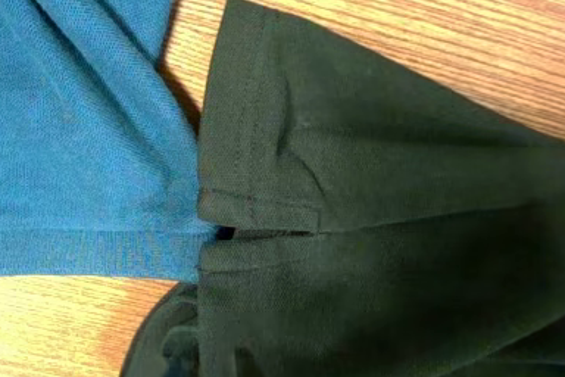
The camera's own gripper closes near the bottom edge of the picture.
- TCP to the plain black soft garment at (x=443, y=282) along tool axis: 8.9 cm.
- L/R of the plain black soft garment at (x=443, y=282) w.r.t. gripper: Right.
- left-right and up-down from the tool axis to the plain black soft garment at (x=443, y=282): Right 9.3 cm / down 4.3 cm.
